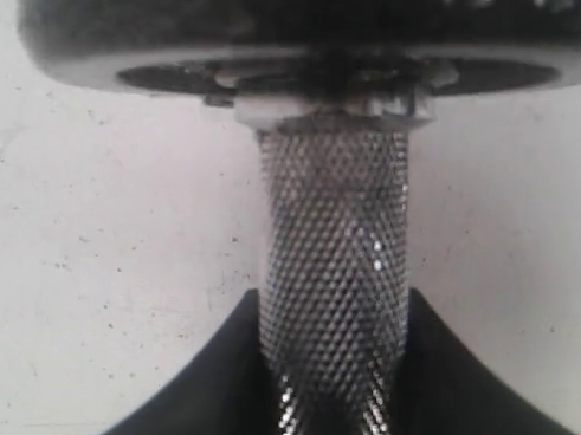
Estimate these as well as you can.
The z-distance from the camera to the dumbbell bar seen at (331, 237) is 0.08 meters.
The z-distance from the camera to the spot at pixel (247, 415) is 0.08 meters.
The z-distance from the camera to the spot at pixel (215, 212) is 0.16 meters.
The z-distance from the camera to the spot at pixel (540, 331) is 0.15 meters.
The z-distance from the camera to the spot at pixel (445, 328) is 0.10 meters.
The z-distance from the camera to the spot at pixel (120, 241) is 0.17 meters.
